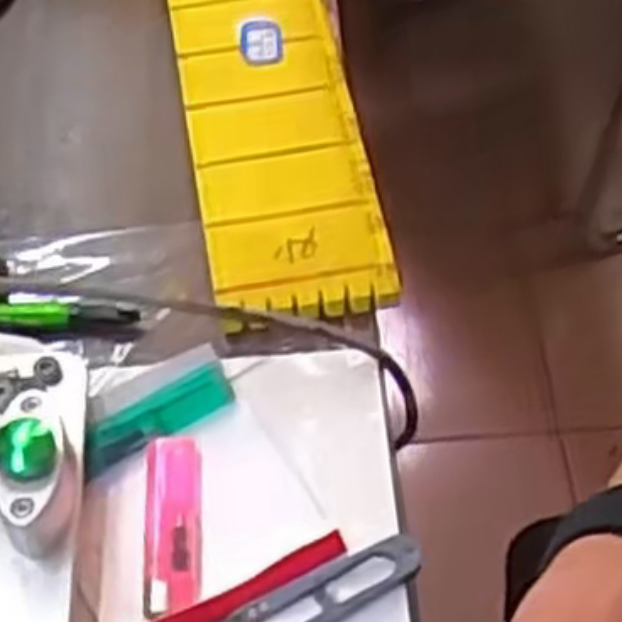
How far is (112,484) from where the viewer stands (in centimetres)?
48.5

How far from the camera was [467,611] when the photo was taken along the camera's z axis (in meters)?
1.14

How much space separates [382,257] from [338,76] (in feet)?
0.38

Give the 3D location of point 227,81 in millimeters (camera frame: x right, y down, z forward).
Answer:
(-42, -113, 614)

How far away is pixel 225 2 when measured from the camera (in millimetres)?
648

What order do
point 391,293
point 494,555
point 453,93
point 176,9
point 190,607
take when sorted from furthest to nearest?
point 453,93, point 494,555, point 176,9, point 391,293, point 190,607

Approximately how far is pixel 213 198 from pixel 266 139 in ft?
0.15

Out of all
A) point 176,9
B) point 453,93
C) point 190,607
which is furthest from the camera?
point 453,93

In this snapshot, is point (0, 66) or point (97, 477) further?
point (0, 66)

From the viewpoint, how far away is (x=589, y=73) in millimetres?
1508

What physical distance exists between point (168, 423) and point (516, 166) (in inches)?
40.64

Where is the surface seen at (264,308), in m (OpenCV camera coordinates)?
(-0.020, -0.001, 0.528)

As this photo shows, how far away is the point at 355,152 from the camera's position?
576 millimetres

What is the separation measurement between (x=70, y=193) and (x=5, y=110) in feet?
0.34

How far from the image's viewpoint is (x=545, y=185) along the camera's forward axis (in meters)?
1.47

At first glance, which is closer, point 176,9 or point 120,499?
point 120,499

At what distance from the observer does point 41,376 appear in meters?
0.49

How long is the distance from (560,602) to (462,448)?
94.4 centimetres

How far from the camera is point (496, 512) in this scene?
46.73 inches

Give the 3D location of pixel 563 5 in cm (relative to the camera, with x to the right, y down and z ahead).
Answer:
(30.0, -36.2, 150.2)

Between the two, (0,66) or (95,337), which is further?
(0,66)

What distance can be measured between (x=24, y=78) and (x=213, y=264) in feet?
0.67

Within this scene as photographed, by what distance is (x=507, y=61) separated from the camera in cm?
148.9
